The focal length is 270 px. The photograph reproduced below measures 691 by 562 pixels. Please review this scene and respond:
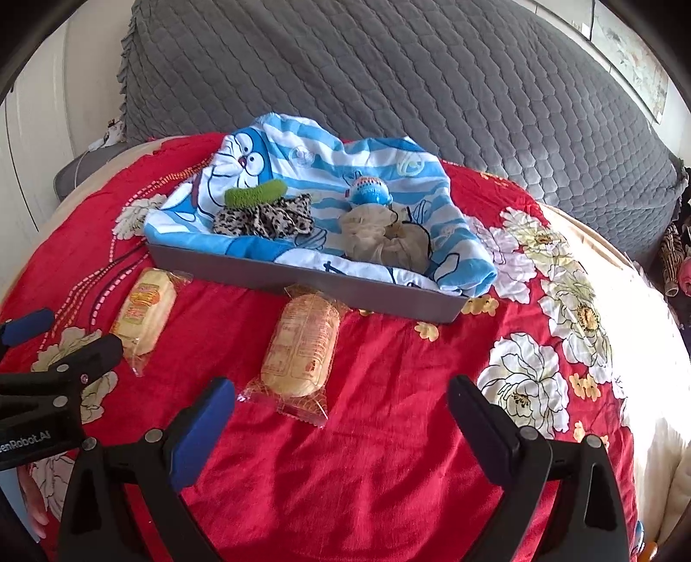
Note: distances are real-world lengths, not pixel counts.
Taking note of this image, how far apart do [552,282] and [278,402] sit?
33.3 centimetres

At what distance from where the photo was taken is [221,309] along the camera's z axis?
210mm

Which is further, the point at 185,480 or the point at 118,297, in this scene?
the point at 118,297

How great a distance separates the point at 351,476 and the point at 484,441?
0.10m

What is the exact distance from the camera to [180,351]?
18.1 centimetres

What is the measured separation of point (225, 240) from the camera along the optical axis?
203 mm

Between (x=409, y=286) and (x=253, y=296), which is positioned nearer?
(x=409, y=286)

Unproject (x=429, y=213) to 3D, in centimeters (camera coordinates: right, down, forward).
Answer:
(10.0, -10.2, 28.3)

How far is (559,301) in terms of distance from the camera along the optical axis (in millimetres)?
239

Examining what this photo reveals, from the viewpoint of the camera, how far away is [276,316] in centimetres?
20.8

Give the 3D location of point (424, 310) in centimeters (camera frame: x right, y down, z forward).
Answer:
(6.7, 0.7, 21.0)

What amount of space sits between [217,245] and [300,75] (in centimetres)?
50.2

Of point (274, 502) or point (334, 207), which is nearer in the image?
point (274, 502)

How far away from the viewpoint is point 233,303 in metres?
0.21

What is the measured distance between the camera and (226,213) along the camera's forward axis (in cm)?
24.9

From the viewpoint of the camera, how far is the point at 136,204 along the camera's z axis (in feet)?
0.88

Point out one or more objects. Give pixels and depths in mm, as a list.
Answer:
- orange snack packet [302, 346]: 168 mm
- beige scrunchie [381, 237]: 229 mm
- grey tray [267, 276]: 210 mm

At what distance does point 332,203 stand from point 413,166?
117mm
